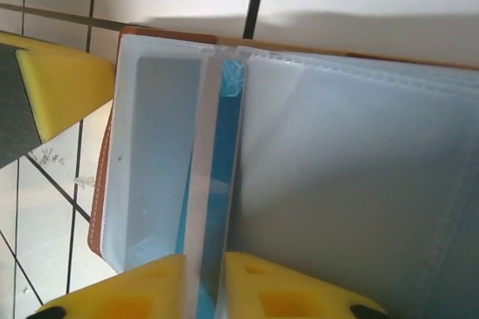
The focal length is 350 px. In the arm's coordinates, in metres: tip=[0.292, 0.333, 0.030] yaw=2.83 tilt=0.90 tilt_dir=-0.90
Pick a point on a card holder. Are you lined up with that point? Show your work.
Card holder: pixel (97, 210)
Going straight down, the gripper lands at: (208, 270)
Error right in the image ≈ -0.077 m
Error up in the image ≈ 0.005 m
Image right, in the arm's axes = (cos(yaw), sin(yaw)) = (cos(2.83), sin(2.83)) = (-0.952, 0.307)
Image up, in the arm's axes = (-sin(yaw), cos(yaw)) = (-0.307, -0.952)
Move = error right × image right + error up × image up = -0.077 × (-0.952, 0.307) + 0.005 × (-0.307, -0.952) = (0.072, -0.028) m
Goal = tip + move = (0.292, 0.333) + (0.072, -0.028) = (0.364, 0.305) m
Distance to move = √(0.072² + (-0.028)²) = 0.077 m
Lined up (within 0.02 m)? 0.077 ≥ 0.02, so no
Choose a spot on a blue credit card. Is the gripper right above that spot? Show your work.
Blue credit card: pixel (221, 175)
Going straight down, the gripper lands at: (208, 270)
Error right in the image ≈ 0.004 m
Error up in the image ≈ 0.027 m
Image right, in the arm's axes = (cos(yaw), sin(yaw)) = (cos(2.83), sin(2.83)) = (-0.952, 0.307)
Image up, in the arm's axes = (-sin(yaw), cos(yaw)) = (-0.307, -0.952)
Move = error right × image right + error up × image up = 0.004 × (-0.952, 0.307) + 0.027 × (-0.307, -0.952) = (-0.012, -0.024) m
Goal = tip + move = (0.292, 0.333) + (-0.012, -0.024) = (0.280, 0.309) m
Distance to move = √((-0.012)² + (-0.024)²) = 0.027 m
Lined up (within 0.02 m)? 0.027 ≥ 0.02, so no
